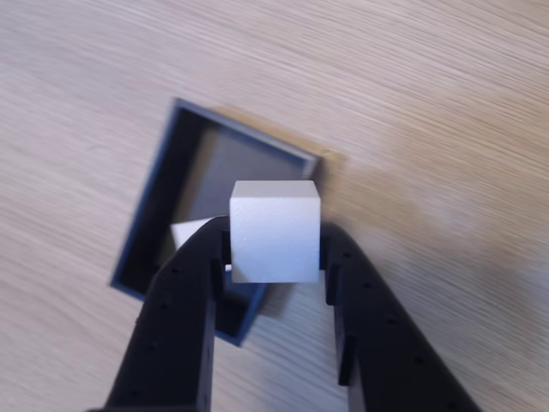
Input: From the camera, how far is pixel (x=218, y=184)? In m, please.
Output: 0.176
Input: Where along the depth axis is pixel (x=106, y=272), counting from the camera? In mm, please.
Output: 189
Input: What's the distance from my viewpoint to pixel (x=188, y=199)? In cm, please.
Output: 17.8
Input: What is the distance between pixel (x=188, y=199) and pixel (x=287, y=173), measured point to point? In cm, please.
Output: 4.7
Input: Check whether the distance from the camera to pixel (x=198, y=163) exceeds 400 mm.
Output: No.
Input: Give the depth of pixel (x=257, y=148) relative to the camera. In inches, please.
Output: 6.8
